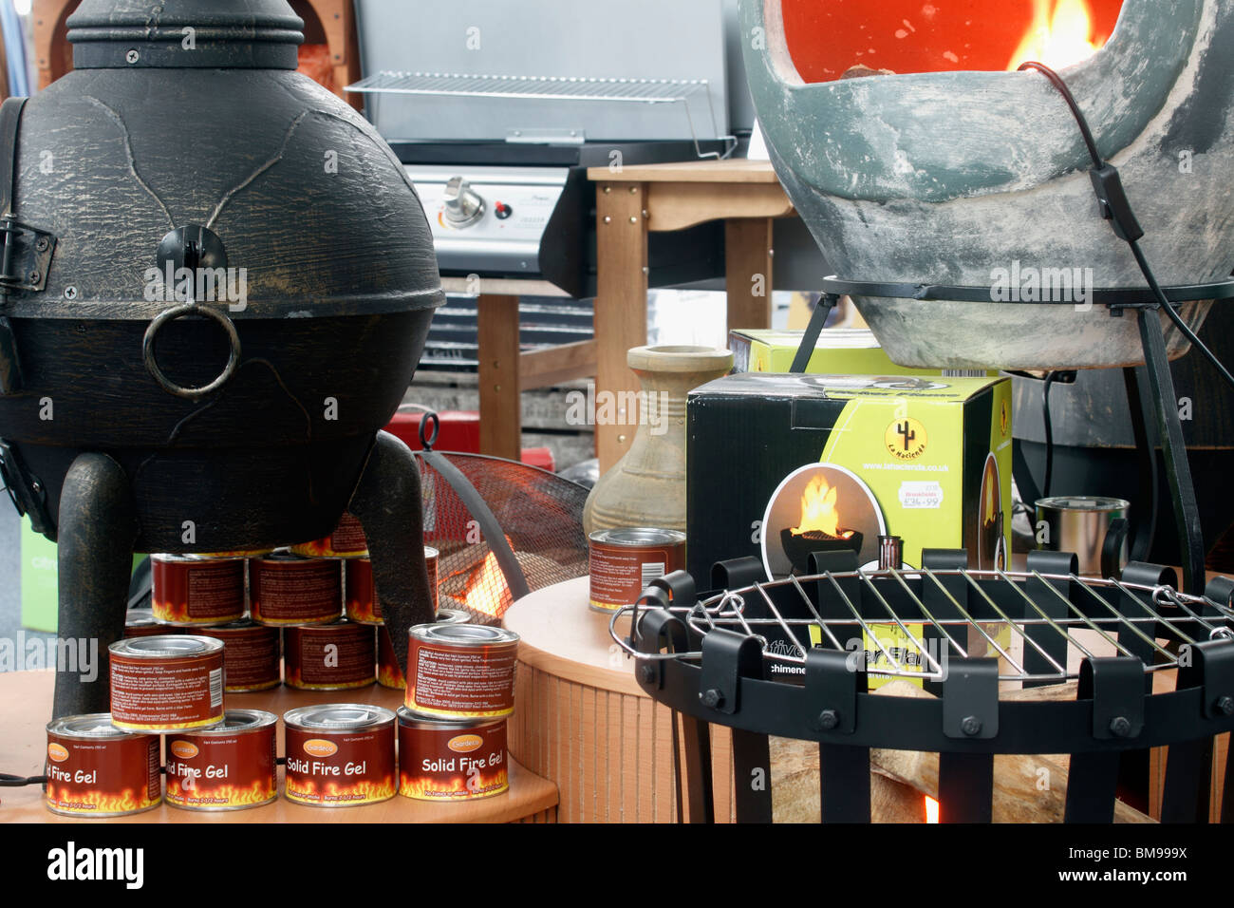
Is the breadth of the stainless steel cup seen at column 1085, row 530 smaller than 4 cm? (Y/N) N
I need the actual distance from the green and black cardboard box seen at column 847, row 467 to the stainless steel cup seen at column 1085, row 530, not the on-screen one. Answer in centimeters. 44
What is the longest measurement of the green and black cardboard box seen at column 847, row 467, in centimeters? 27
